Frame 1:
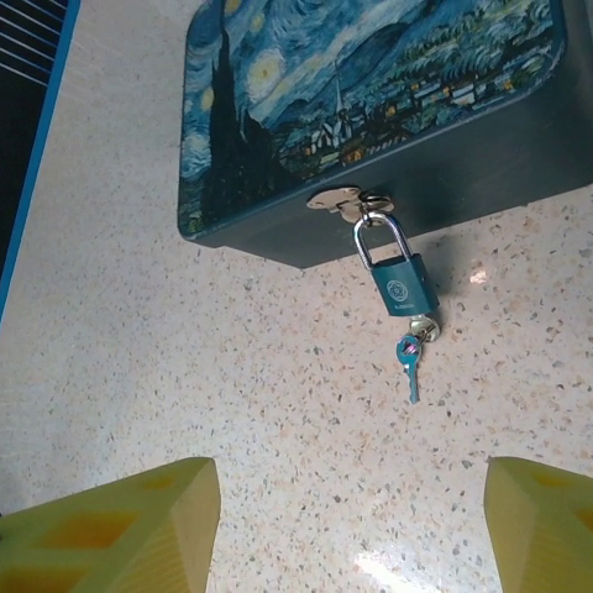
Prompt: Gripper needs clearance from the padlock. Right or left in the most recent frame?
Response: Left

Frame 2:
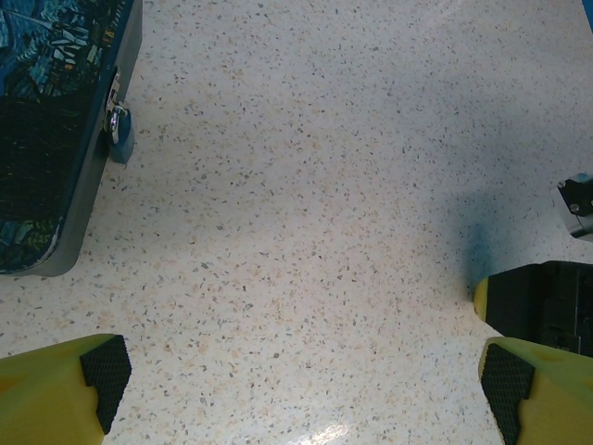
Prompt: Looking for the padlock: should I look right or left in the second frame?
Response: Left

